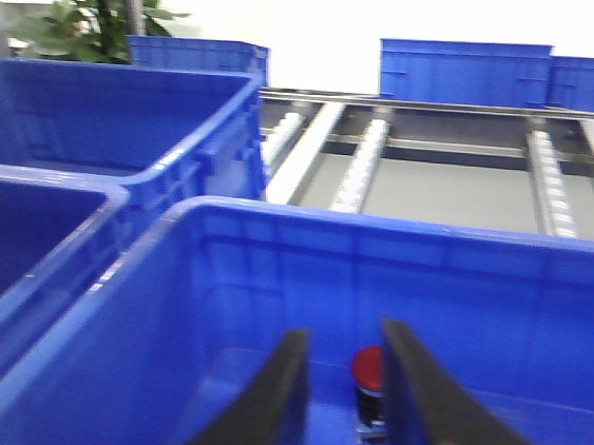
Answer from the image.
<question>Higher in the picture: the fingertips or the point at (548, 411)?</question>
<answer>The fingertips</answer>
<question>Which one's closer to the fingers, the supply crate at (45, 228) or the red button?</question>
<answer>The red button</answer>
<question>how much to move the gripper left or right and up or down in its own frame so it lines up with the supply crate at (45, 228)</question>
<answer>26.5 cm left; 10.0 cm down</answer>
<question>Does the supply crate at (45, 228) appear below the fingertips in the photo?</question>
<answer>No</answer>
